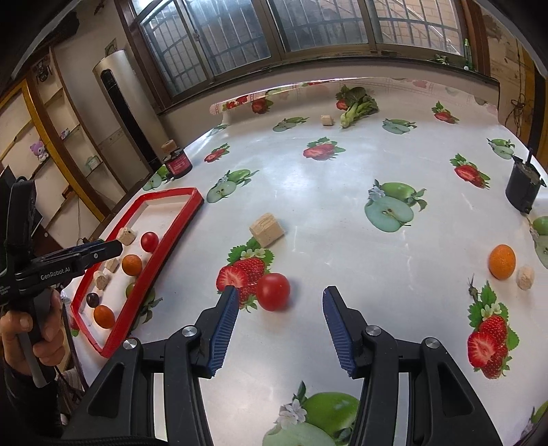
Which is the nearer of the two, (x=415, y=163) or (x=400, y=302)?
(x=400, y=302)

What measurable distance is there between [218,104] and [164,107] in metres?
1.714

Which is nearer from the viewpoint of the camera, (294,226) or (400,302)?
(400,302)

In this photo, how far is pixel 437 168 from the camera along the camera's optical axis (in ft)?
0.808

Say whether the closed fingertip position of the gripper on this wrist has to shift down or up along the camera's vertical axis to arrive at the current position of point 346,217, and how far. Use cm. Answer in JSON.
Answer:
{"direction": "up", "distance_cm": 5.9}

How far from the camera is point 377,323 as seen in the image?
0.502ft

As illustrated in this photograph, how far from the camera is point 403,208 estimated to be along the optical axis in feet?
0.722

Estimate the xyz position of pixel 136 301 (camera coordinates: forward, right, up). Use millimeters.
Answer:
(220, -186, -84)

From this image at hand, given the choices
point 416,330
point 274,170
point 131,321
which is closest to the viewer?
point 416,330

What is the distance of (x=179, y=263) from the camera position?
0.264 meters

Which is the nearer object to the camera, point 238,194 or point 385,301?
point 385,301

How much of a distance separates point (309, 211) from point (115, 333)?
0.295 m

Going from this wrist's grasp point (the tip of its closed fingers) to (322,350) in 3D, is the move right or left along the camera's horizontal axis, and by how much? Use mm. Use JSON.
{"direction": "right", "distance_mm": 34}

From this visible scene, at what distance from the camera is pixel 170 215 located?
0.350 m

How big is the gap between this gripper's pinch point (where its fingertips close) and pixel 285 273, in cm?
8.2

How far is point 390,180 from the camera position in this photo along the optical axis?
25.6 cm

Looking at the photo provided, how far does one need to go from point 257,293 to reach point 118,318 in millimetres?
190

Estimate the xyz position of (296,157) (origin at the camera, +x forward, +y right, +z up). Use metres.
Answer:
(0.352, 0.030, 0.137)

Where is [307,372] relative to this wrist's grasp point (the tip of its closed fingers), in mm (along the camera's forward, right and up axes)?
(15, 21, -73)

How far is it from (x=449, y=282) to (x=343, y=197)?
0.164 meters

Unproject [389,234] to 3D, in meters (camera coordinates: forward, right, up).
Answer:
(0.205, 0.118, 0.002)

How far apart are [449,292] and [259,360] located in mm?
184

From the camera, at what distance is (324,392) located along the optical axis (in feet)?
0.424

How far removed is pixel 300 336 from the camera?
166mm

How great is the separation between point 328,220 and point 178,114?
2085 millimetres

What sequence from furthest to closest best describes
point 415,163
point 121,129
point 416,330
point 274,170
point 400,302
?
point 121,129, point 274,170, point 415,163, point 400,302, point 416,330

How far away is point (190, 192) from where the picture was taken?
1.108ft
